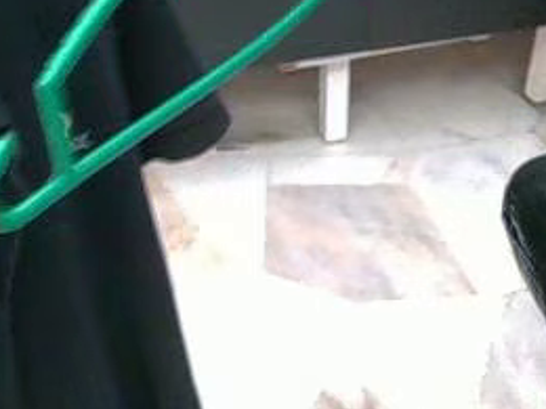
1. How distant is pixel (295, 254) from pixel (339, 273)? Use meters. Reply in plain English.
The distance from pixel (339, 273) to pixel (295, 254) is 0.071m.
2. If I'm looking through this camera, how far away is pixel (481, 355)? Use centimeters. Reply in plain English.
The camera sees pixel (481, 355) at a depth of 109.3cm.
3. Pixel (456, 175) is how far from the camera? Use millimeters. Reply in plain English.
Along the camera's viewing axis, pixel (456, 175) is 1356mm out.
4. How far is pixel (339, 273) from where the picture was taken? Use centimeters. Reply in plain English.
Seen from the camera, pixel (339, 273) lies at a depth of 119.7cm.
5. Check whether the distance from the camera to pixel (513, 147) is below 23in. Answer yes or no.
No.
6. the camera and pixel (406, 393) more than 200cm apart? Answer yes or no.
No.
